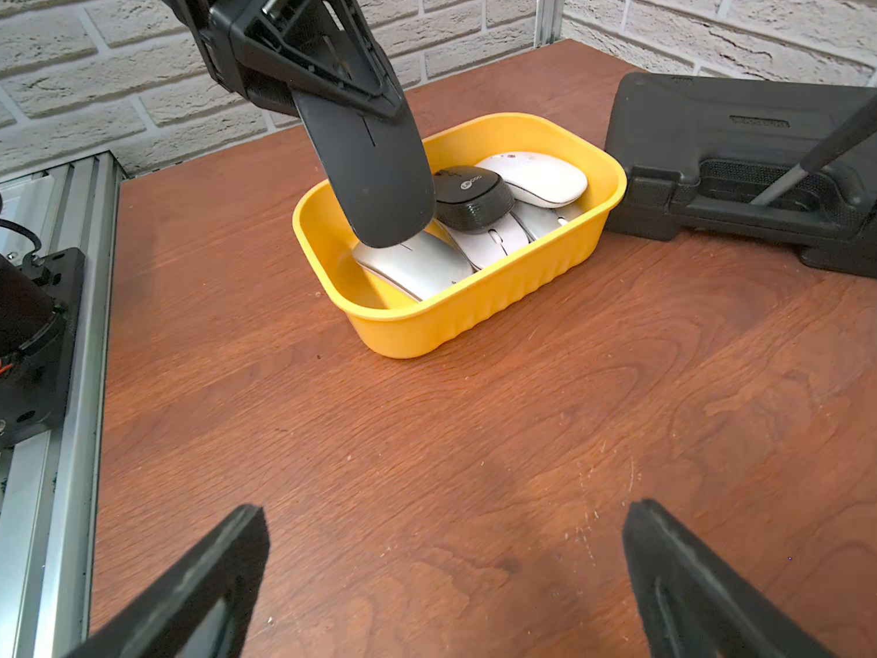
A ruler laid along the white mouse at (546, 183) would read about 10 centimetres.
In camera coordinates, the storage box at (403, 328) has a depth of 25 centimetres.
